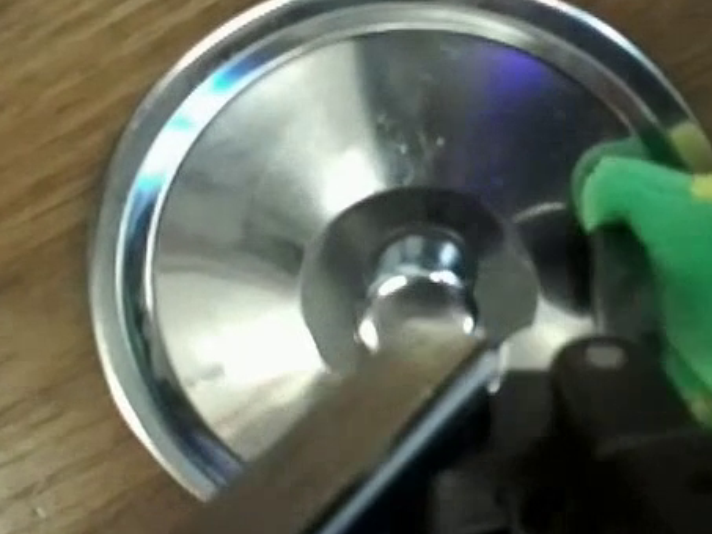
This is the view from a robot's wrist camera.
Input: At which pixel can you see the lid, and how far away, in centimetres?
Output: (371, 164), 18 cm
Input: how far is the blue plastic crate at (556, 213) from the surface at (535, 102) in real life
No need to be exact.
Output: not found
